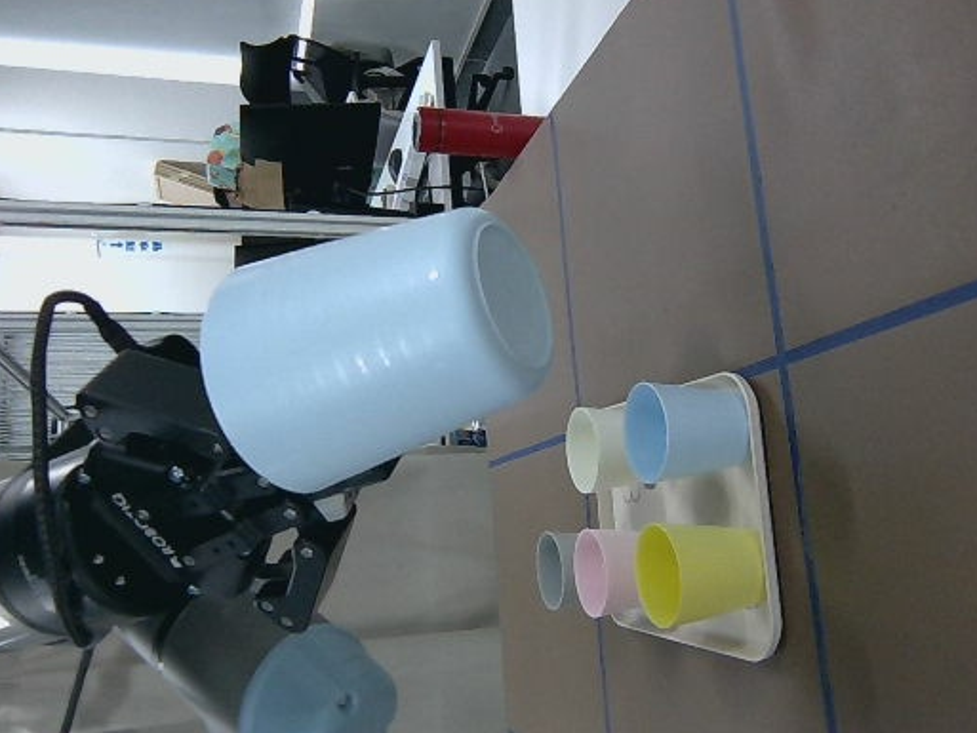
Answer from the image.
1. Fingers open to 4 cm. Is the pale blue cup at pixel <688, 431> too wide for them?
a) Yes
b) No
a
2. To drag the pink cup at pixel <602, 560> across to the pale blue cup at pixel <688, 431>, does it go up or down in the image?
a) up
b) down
a
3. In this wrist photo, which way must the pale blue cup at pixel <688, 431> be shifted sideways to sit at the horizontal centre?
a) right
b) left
b
